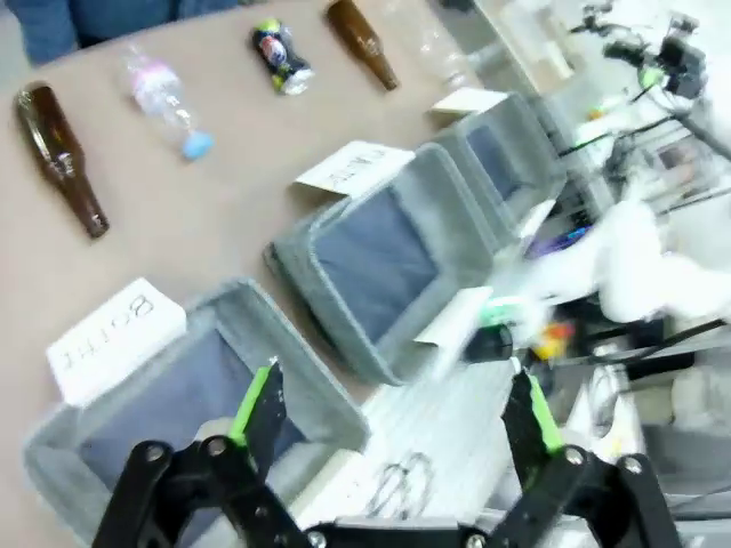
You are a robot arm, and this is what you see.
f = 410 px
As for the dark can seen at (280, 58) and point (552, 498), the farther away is the dark can seen at (280, 58).
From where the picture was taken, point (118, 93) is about 40.7cm away.
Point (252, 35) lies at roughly 50.9cm from the camera.
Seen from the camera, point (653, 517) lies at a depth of 6.5cm.
